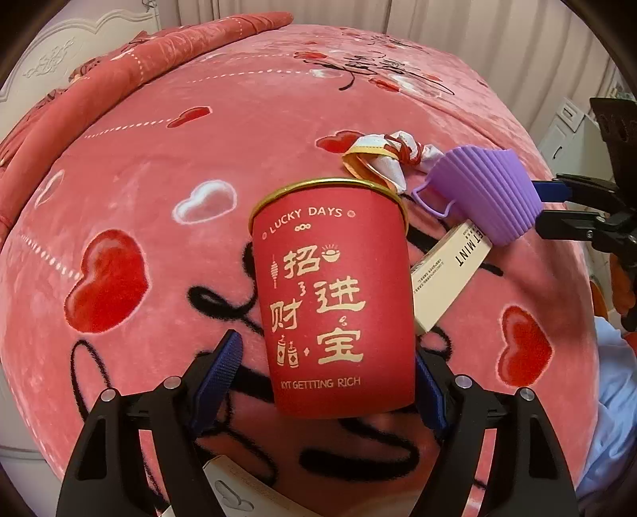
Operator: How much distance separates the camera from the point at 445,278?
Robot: 121 millimeters.
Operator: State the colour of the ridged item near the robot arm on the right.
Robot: The ridged item is purple.
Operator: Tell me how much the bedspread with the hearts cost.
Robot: I can't tell the bedspread's price from the photo.
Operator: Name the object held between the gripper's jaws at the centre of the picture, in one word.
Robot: Cup
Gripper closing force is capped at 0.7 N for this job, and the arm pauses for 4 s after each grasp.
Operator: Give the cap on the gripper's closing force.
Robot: 0.7 N
